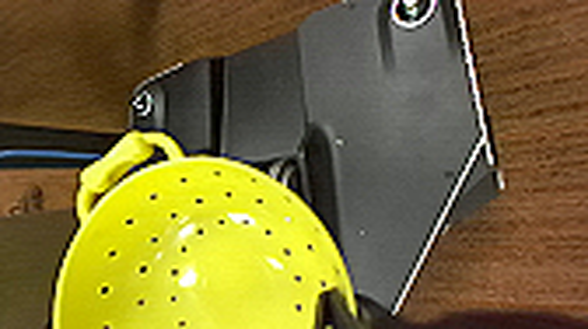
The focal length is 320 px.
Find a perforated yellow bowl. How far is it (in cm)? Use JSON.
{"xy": [201, 264], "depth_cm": 15.3}
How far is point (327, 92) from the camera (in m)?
0.474
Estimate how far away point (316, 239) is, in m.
0.139
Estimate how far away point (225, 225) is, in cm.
15.4
